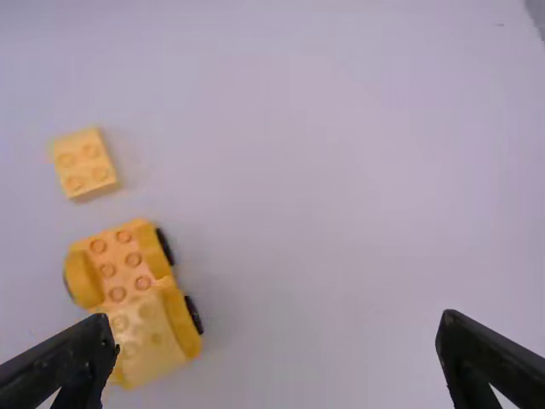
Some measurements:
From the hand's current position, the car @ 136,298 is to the left.
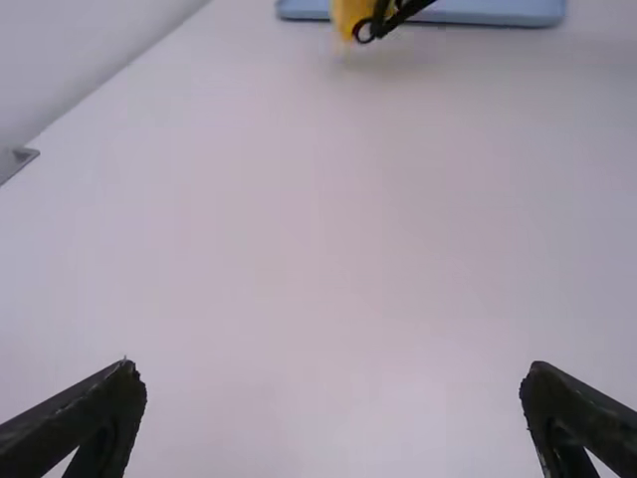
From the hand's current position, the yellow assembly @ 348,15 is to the right.
